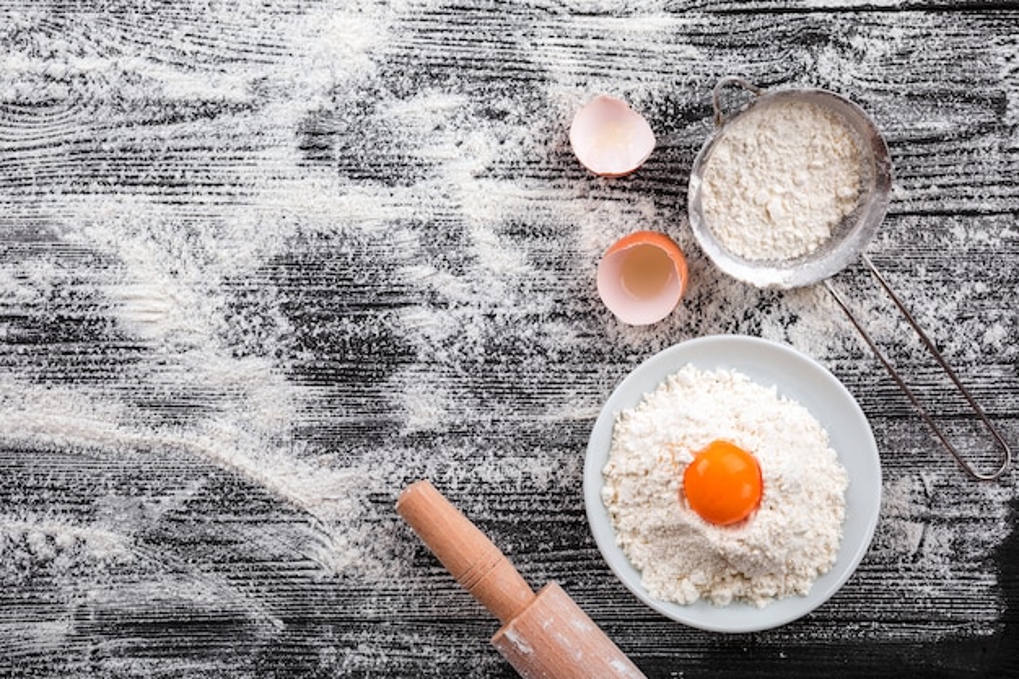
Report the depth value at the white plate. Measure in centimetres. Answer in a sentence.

Its depth is about 68.8 cm.

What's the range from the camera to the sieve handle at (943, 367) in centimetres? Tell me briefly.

Close to 70.2 cm.

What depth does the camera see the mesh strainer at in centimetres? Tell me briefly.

Depth: 68.7 cm.

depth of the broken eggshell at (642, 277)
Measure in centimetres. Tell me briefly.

Roughly 69.8 cm.

